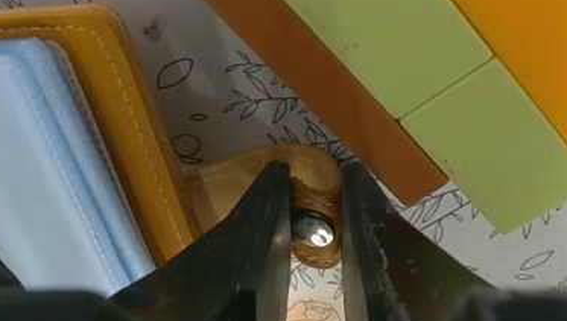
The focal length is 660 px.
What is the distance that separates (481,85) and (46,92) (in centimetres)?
7.6

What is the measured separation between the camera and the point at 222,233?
100mm

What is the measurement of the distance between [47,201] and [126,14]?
41mm

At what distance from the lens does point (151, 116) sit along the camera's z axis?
0.129 metres

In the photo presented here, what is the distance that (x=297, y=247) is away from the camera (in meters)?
0.142

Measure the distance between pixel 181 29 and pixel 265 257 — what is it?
0.206ft

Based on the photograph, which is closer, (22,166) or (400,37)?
(400,37)

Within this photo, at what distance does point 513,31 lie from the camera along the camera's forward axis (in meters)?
0.095

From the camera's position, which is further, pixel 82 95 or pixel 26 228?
pixel 26 228

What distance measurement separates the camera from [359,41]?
99mm

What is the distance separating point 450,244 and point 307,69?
0.261ft

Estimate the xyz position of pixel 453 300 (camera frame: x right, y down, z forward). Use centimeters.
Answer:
(1.9, 1.5, 7.3)

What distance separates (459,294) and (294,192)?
0.219 ft

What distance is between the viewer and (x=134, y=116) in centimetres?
12.7

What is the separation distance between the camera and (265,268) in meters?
0.087

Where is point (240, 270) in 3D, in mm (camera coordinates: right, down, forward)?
(-5, 14, 87)

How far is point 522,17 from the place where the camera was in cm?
9.4

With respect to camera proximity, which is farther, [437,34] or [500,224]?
[500,224]

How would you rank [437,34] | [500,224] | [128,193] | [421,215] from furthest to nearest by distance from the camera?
[421,215], [128,193], [500,224], [437,34]

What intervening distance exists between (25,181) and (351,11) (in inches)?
3.11

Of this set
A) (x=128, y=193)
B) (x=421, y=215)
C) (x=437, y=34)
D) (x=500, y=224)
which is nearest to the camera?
(x=437, y=34)

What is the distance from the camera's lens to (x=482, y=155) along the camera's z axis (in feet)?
0.356

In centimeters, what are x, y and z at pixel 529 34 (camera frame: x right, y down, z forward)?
(3.7, -1.9, 9.5)
